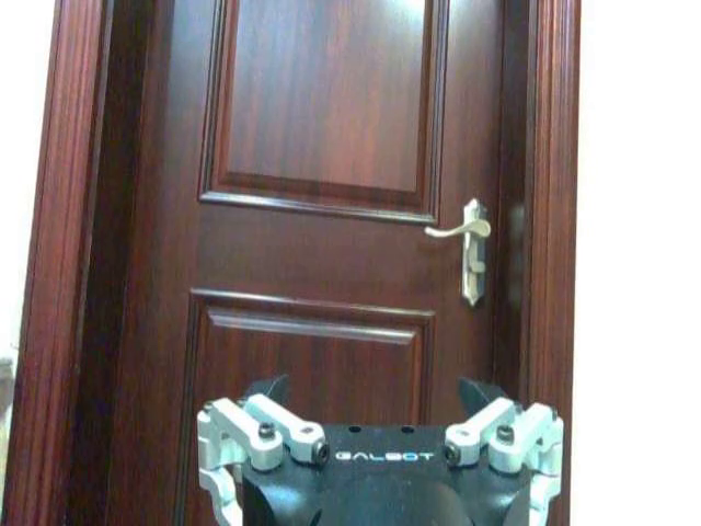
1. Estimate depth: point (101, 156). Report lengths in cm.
Point (101, 156) sits about 54.7 centimeters away.
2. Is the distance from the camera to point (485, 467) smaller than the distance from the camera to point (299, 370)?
Yep
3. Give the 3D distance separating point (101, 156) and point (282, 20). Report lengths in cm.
I'd say 36.6 centimeters.
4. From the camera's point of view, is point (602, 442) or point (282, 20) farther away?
Point (282, 20), by depth.
